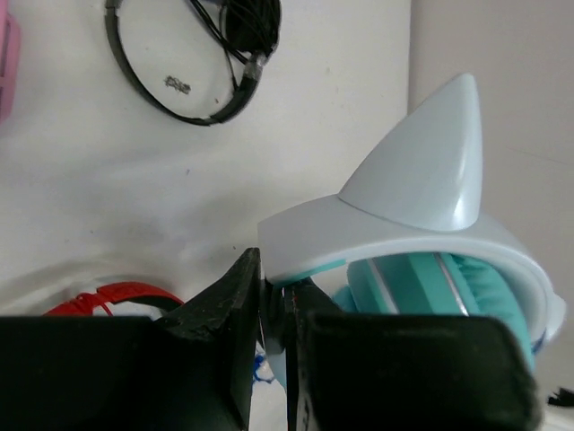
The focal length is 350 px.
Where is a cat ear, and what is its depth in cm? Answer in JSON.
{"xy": [430, 162], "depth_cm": 10.2}
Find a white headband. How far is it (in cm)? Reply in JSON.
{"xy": [377, 224], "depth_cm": 11.0}
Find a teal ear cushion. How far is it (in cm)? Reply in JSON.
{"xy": [448, 287], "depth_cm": 11.4}
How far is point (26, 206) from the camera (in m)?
0.275
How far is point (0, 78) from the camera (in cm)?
18.1
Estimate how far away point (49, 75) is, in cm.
27.1
